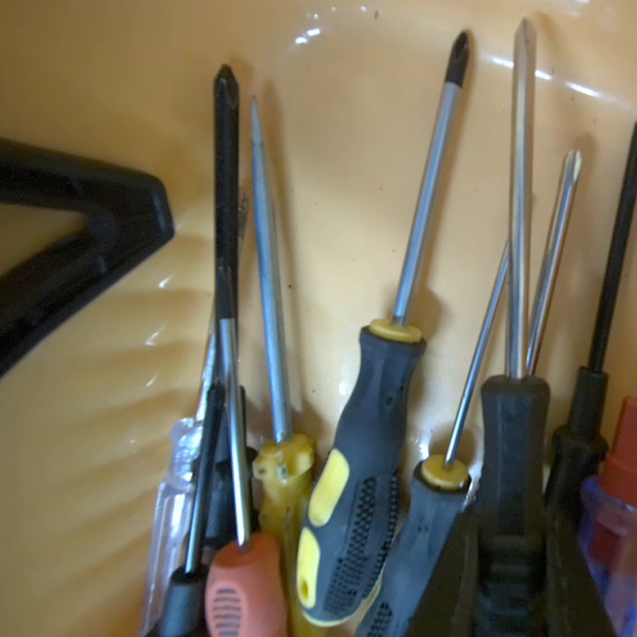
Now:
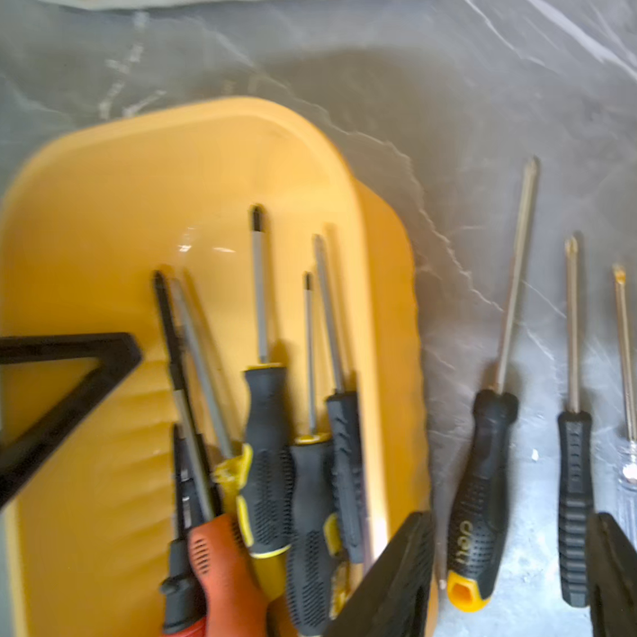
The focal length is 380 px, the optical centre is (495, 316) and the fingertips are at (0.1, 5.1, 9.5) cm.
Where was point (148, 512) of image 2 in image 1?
[124, 483]
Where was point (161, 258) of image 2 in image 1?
[243, 43]
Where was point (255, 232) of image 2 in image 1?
[451, 85]
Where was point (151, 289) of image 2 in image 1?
[211, 99]
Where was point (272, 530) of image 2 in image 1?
[351, 596]
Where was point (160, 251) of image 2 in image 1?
[250, 29]
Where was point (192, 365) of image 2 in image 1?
[248, 261]
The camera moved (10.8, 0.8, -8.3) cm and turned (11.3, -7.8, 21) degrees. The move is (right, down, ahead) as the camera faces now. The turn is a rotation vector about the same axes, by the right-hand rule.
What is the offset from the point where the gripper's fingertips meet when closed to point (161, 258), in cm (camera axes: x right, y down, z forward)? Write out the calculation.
Same point in image 1: (243, 43)
Lens distortion: small
Without the rotation = (243, 43) rotated by (-11.3, 7.8, -21) degrees = (274, 237)
Shift in x = 274 − 161 = 113 px
Pixels from centre = 274 − 495 = -221 px
Depth = (focal length × move right − pixels from centre × move ahead) ÷ shift = (380 × 10.8 − (-221) × (-8.3)) ÷ 113 = (4104 − 1834.3) ÷ 113 = 2269.7 ÷ 113 = 20.1 cm
Right of the camera ≈ -17.8 cm
Down from the camera ≈ -2.9 cm
Offset = (right, down, depth) − fingertips = (-17.8, -2.9, 20.1) − (0.1, 5.1, 9.5) = (-17.9, -8.0, 10.6) cm
If I closed now, would that point be between the fingertips? no
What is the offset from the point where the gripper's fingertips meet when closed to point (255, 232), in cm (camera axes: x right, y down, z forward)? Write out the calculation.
Same point in image 1: (451, 85)
Lens distortion: small
Without the rotation = (451, 85) rotated by (-11.3, 7.8, -21) degrees = (445, 198)
Shift in x = 445 − 255 = 190 px
Pixels from centre = 445 − 495 = -50 px
Depth = (focal length × move right − pixels from centre × move ahead) ÷ shift = (380 × 10.8 − (-50) × (-8.3)) ÷ 190 = (4104 − 415) ÷ 190 = 3689 ÷ 190 = 19.4 cm
Right of the camera ≈ -12.3 cm
Down from the camera ≈ -4.0 cm
Offset = (right, down, depth) − fingertips = (-12.3, -4.0, 19.4) − (0.1, 5.1, 9.5) = (-12.4, -9.1, 9.9) cm
If I closed now, would that point be between the fingertips? no
